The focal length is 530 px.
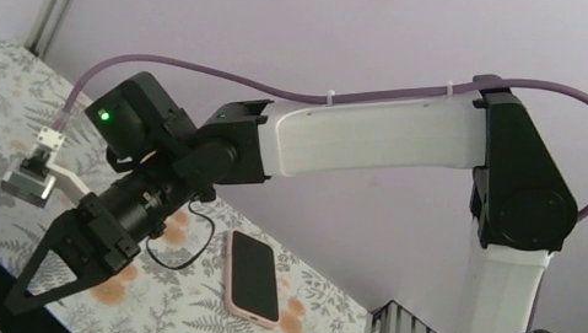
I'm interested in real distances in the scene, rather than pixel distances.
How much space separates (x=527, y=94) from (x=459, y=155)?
38.1 centimetres

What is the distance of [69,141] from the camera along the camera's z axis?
0.702 meters

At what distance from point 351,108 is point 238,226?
41.0cm

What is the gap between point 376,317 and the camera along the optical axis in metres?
0.886

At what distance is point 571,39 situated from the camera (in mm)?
712

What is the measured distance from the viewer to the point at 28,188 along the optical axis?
428mm

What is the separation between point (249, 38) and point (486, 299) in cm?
50.2

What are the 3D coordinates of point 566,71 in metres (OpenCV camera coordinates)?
(0.356, -0.124, 0.727)

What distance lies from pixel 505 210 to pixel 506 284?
7.3 cm

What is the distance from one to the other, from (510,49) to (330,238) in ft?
1.264

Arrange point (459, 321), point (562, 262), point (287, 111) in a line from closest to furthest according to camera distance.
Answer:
point (287, 111) → point (459, 321) → point (562, 262)

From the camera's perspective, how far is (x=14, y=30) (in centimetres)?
79.0

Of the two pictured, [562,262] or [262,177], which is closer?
[262,177]

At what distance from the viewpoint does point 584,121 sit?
29.23 inches

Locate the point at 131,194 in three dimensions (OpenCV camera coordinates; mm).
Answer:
(-143, 25, 457)

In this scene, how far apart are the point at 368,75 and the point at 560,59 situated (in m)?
0.247

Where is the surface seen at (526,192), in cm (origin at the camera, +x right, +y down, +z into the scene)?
(17.2, 1.9, 41.2)

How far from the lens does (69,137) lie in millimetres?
708

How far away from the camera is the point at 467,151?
16.62 inches

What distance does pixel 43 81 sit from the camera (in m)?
0.769

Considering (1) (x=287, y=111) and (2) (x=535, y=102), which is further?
(2) (x=535, y=102)

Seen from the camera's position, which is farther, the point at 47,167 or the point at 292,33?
the point at 292,33

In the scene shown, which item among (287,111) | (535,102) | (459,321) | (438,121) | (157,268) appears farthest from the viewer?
(535,102)
